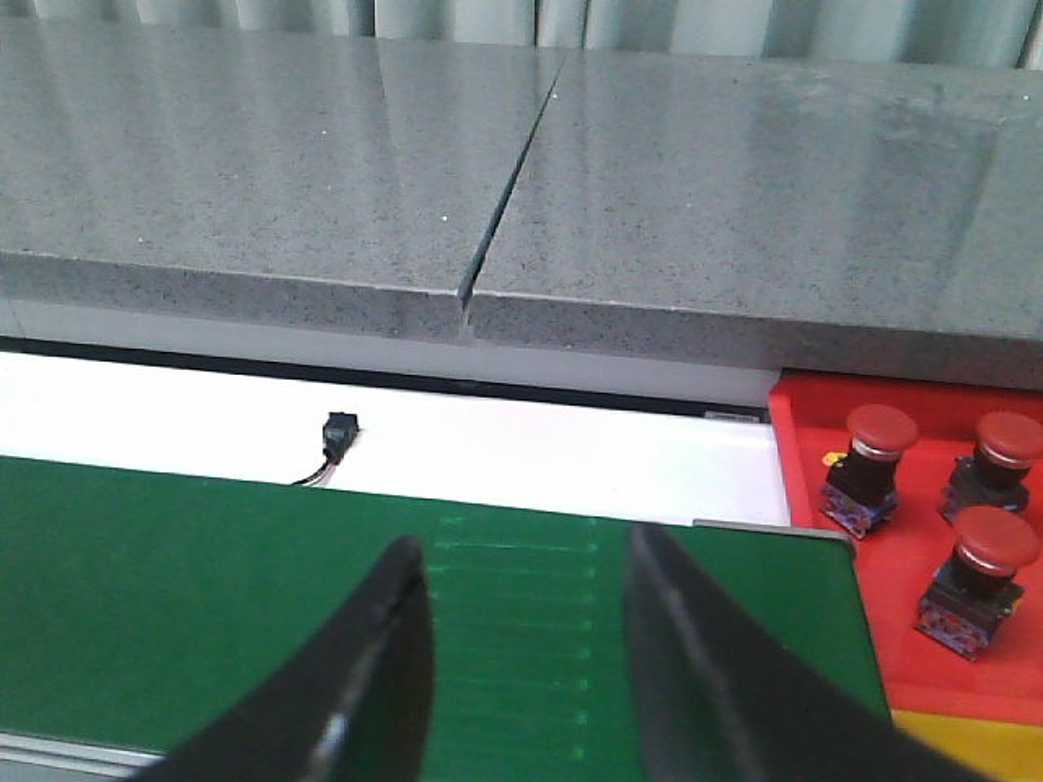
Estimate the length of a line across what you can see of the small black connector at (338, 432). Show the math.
Actual size ≈ 3.5 cm
Opposite edges: (326, 458), (348, 414)
Size in pixels = √((348 - 326)² + (458 - 414)²) = 49 px
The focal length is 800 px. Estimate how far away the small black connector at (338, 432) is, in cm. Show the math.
Distance = focal length · actual size / size in pixels = 800 · 3.5 / 49 = 57.1 cm
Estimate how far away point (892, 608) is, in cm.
44.6
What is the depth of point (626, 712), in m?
0.327
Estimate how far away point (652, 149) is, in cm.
75.3
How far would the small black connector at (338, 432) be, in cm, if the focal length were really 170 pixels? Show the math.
Distance = focal length · actual size / size in pixels = 170 · 3.5 / 49 = 12.1 cm
